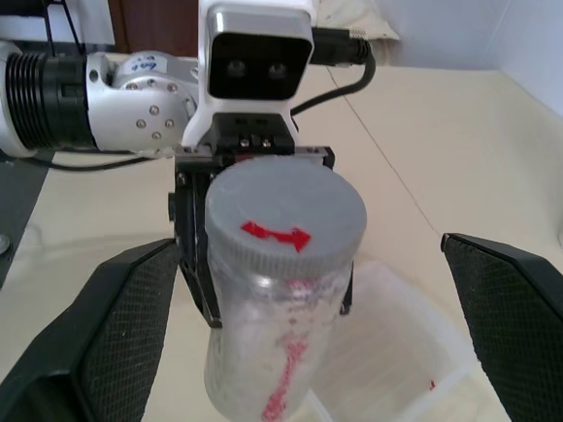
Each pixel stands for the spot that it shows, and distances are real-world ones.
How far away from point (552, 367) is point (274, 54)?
13.2 cm

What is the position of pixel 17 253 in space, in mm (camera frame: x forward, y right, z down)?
(326, -225, 36)

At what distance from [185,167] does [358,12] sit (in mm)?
1167

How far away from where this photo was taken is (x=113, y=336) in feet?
0.213

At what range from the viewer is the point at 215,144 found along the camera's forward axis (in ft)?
0.547

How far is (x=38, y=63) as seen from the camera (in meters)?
0.214

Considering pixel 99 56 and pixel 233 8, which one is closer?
pixel 233 8

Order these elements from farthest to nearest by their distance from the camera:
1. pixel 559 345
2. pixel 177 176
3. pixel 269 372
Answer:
1. pixel 177 176
2. pixel 269 372
3. pixel 559 345

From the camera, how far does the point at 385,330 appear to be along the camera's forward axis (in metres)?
0.315

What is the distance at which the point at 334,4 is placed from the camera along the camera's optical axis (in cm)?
117.1

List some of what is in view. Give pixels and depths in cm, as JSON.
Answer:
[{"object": "box", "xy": [393, 371], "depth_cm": 29.1}]

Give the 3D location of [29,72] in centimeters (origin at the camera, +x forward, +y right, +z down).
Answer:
(21.0, -13.9, -7.7)

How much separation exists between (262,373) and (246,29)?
0.120m

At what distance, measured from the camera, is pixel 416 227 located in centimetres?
41.6

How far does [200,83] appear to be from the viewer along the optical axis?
174 mm

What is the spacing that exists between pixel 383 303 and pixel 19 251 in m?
0.317

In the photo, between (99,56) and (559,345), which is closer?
(559,345)

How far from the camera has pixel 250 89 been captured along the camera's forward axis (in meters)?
0.167
